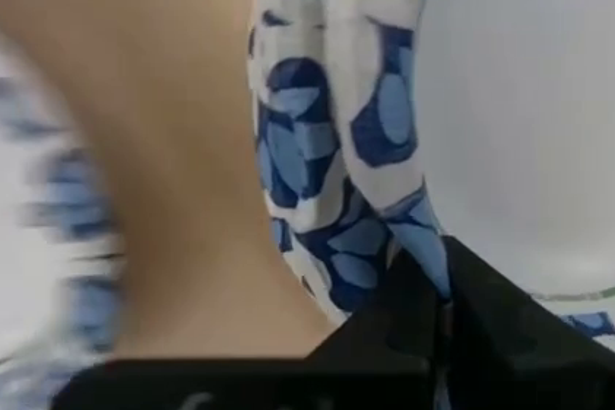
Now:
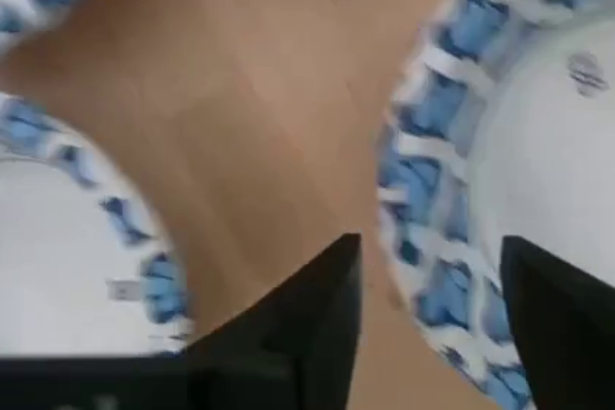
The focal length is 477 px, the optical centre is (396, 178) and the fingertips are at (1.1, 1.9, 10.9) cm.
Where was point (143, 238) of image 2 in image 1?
[43, 132]
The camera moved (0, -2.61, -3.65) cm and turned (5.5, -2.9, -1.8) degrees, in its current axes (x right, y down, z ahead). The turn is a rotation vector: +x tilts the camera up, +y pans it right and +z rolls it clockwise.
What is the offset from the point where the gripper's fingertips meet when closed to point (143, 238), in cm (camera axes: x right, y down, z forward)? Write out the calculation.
Match in image 1: (43, 132)
Lens distortion: small
Corrected for the turn = (43, 132) rotated by (-5.5, 2.9, 1.8) degrees = (82, 168)
Parallax in y = 168 − 238 = -70 px
Pixels from centre = 168 − 178 = -10 px
Depth = (focal length × move down − pixels from centre × move ahead) ÷ parallax = (477 × (-2.61) − (-10) × (-3.65)) ÷ (-70) = (-1244.97 − 36.5) ÷ (-70) = -1281.47 ÷ (-70) = 18.3 cm
Right of the camera = (x − centre x) × depth ÷ focal length = (143 − 396) × 18.3 ÷ 477 = -9.7 cm
Down from the camera = (y − centre y) × depth ÷ focal length = (238 − 178) × 18.3 ÷ 477 = 2.3 cm
From the fingertips = (right, down, depth) − fingertips = (-9.7, 2.3, 18.3) − (1.1, 1.9, 10.9) = (-10.8, 0.4, 7.4) cm
Would closing now pinch that exact spot? no
